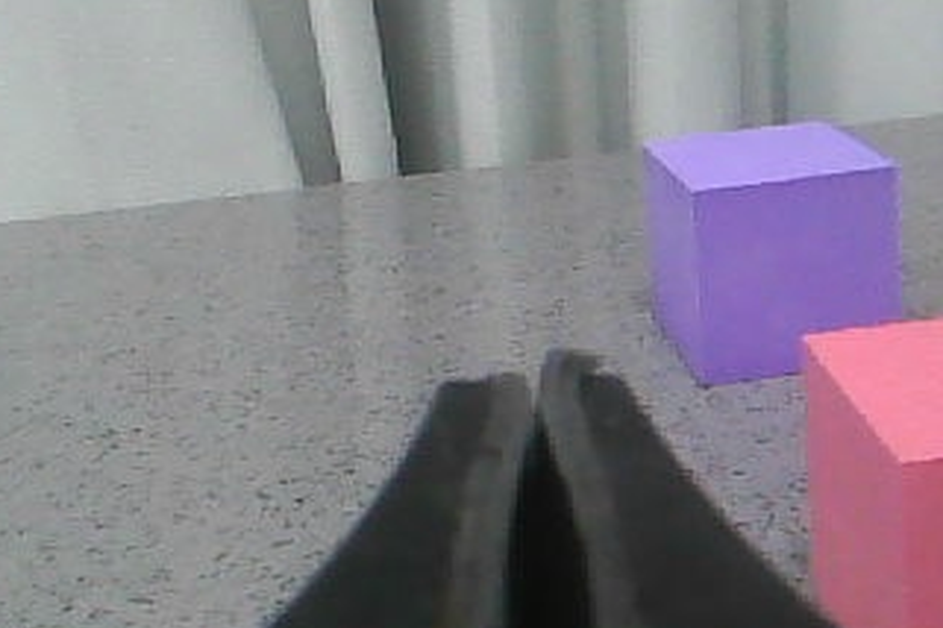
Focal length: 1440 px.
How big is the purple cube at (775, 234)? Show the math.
Real size ≈ 7.9 cm
Edge pixels: (764, 127), (790, 372)
Apparent size = √((790 - 764)² + (372 - 127)²) = 246 px
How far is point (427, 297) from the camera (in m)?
0.51
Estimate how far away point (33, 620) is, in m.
0.33
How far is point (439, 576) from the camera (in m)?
0.08
